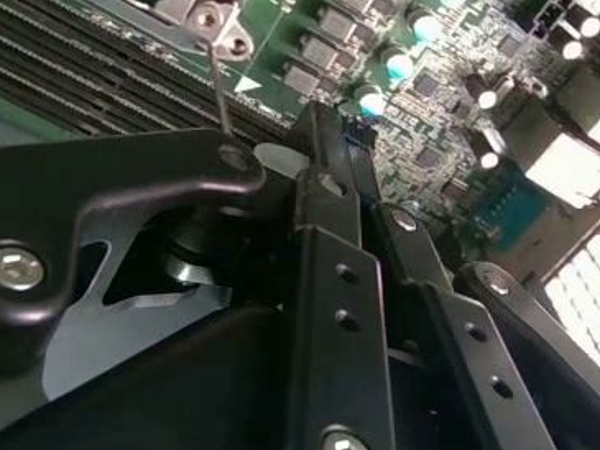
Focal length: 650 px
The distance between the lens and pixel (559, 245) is 20.7 centimetres.
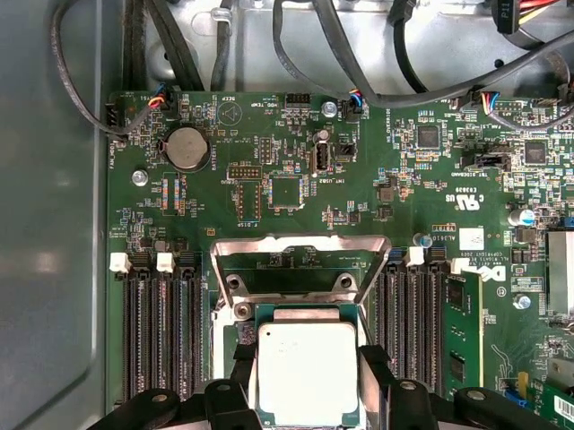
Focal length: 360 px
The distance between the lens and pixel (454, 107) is 18.5 centimetres.
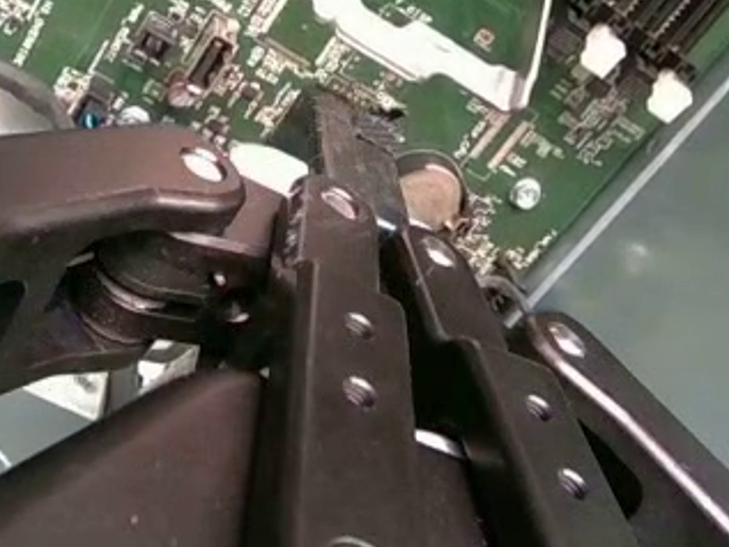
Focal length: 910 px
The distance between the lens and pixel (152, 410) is 8.0 centimetres.
